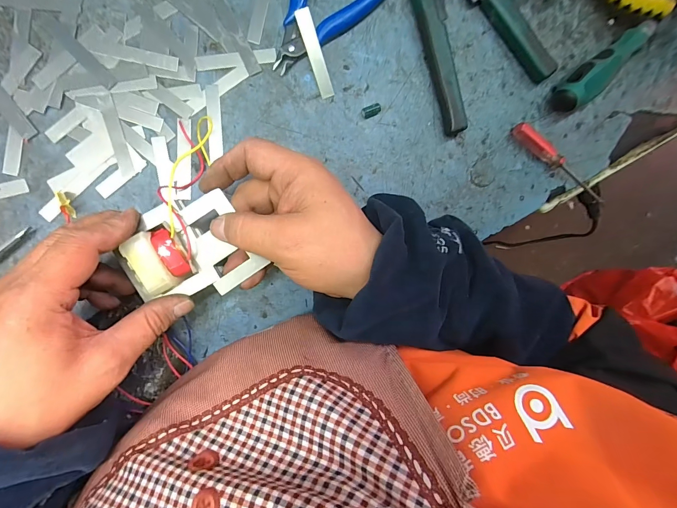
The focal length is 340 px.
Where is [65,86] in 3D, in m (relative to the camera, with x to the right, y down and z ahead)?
(-0.216, -0.132, 0.257)

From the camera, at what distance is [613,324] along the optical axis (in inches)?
11.05

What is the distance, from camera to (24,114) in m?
0.253

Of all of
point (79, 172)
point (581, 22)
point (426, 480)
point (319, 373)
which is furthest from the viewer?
point (581, 22)

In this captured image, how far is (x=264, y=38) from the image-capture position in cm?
28.2

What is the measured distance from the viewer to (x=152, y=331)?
0.216 m

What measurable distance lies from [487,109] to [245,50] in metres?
0.223

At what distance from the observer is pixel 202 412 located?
0.680 ft

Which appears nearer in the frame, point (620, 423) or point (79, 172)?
point (620, 423)

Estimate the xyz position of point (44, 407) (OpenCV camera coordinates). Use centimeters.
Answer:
(-15.8, 8.3, 17.1)

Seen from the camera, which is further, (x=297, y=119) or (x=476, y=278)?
(x=297, y=119)

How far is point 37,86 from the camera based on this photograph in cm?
25.3

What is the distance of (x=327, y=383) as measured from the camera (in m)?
0.196

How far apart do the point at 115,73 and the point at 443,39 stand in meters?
0.271

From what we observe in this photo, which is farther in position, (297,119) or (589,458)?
(297,119)

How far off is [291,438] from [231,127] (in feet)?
0.791

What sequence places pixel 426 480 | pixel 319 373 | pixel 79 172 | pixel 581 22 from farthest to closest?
pixel 581 22, pixel 79 172, pixel 319 373, pixel 426 480

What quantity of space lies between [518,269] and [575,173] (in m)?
1.052

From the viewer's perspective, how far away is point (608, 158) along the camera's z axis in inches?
13.79

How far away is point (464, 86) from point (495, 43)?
49 millimetres

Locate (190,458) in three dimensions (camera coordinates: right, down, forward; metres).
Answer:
(-0.086, 0.118, 0.187)

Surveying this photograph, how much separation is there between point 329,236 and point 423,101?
0.602ft

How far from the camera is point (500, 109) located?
32.7 cm
